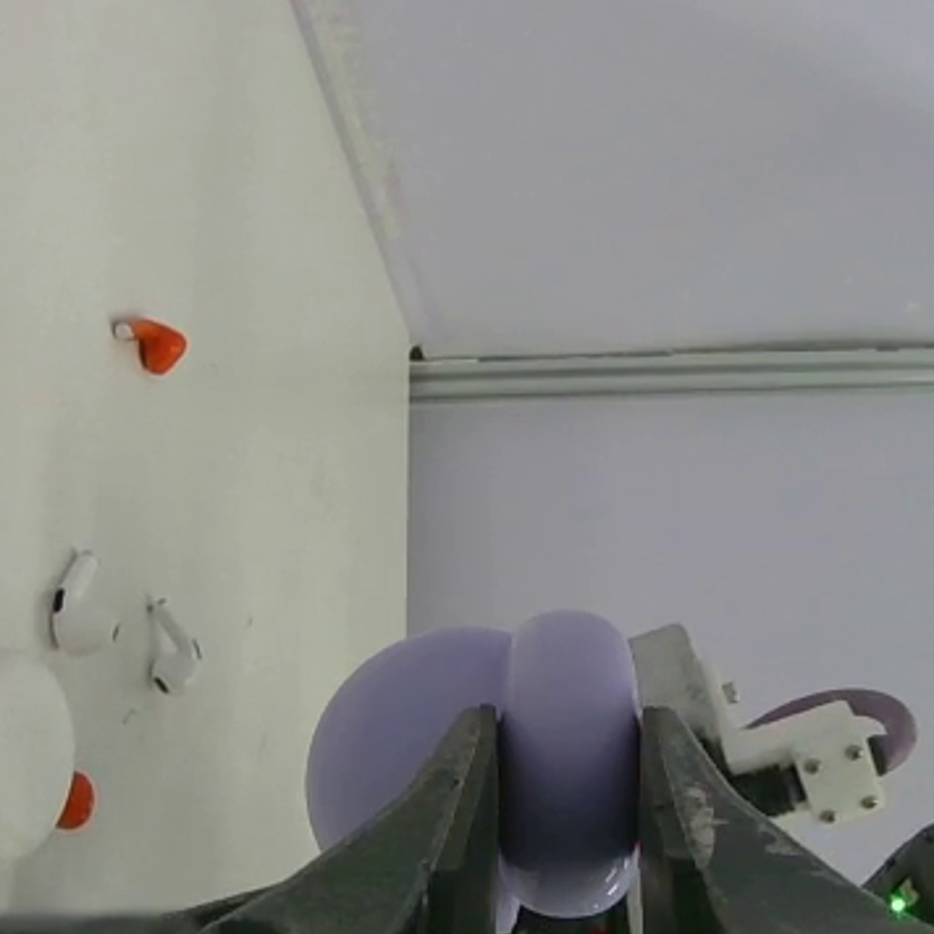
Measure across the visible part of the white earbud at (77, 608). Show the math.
True size ≈ 2.4 cm
Opposite edges: (65, 572), (93, 652)
Size in the image = √((93 - 65)² + (652 - 572)²) = 85 px
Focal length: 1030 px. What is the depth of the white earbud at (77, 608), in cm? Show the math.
Distance = focal length · true size / size in the image = 1030 · 2.4 / 85 = 29.1 cm
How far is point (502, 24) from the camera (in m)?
0.57
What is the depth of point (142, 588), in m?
0.34
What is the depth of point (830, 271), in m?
0.83
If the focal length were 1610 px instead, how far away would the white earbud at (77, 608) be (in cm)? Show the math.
Distance = focal length · true size / size in the image = 1610 · 2.4 / 85 = 45.5 cm
